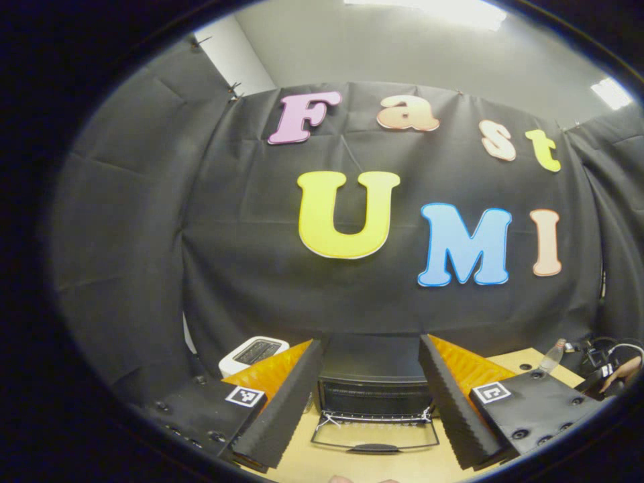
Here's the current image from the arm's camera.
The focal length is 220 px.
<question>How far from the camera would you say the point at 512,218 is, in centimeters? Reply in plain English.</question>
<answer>The point at 512,218 sits 54.9 cm from the camera.</answer>
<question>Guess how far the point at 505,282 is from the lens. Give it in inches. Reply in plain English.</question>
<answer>From where the picture was taken, the point at 505,282 is about 21.5 in away.</answer>
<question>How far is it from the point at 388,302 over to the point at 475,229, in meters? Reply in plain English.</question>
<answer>Measured in 3D, the distance from the point at 388,302 to the point at 475,229 is 0.417 m.</answer>
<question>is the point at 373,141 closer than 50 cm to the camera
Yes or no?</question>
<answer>no</answer>
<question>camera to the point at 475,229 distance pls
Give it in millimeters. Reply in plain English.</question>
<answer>The point at 475,229 sits 591 mm from the camera.</answer>
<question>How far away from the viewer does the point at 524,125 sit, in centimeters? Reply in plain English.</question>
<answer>The distance from the camera to the point at 524,125 is 51.0 cm.</answer>
